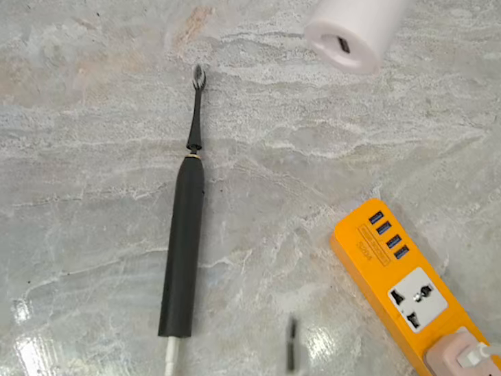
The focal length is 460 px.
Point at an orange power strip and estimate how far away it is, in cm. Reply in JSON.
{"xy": [412, 301], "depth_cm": 34.7}
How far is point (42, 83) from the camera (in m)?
0.431
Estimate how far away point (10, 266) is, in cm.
37.0
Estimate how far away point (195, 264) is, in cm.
36.2
